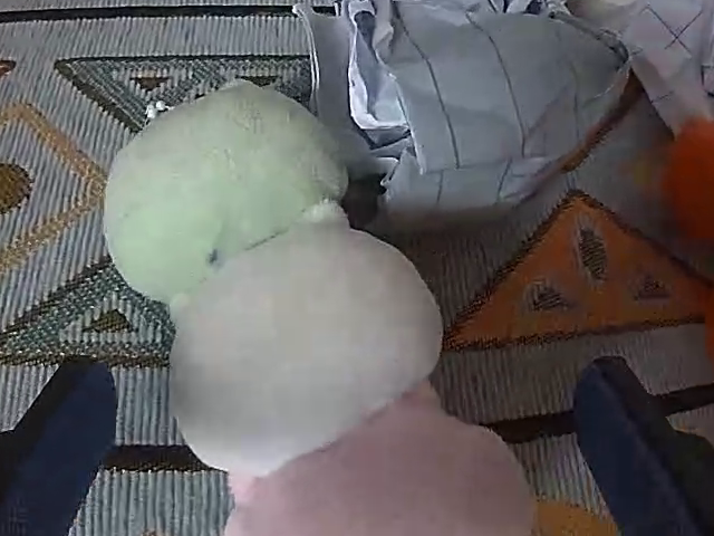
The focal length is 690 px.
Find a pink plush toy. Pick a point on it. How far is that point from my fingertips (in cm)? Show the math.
Where the fingertips would meet: at (338, 358), depth ≈ 13.1 cm
Pink plush toy: at (382, 519), depth ≈ 9.1 cm
Ahead = object depth - fingertip depth = 9.1 - 13.1 = -4.0 cm
Right of the fingertips ≈ 0.6 cm
Down from the fingertips ≈ 1.4 cm
Distance = sqrt(ahead^2 + right^2 + down^2) = sqrt((-4.0)^2 + 0.6^2 + 1.4^2) = 4.3 cm
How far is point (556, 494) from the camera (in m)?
0.129
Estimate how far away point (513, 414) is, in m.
0.139
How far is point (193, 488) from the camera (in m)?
0.122
